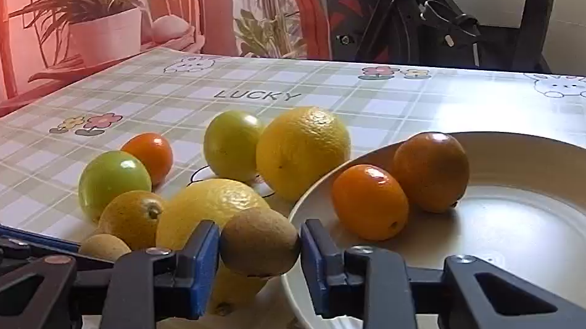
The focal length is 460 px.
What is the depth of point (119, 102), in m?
0.507
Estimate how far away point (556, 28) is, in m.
1.075
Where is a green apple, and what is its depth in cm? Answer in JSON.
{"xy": [113, 173], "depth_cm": 26.2}
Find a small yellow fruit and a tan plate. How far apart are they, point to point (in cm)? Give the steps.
Small yellow fruit: at (306, 142), depth ~ 25.2 cm
Tan plate: at (545, 209), depth ~ 21.1 cm
Difference in the image plane ~ 13.4 cm
Depth difference = 25.2 - 21.1 = 4.1 cm
Total distance = sqrt(difference in the image plane**2 + depth difference**2) = sqrt(13.4**2 + 4.1**2) = 14.0 cm
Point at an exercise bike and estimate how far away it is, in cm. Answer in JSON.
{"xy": [391, 12], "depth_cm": 118.8}
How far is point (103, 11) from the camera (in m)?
0.779
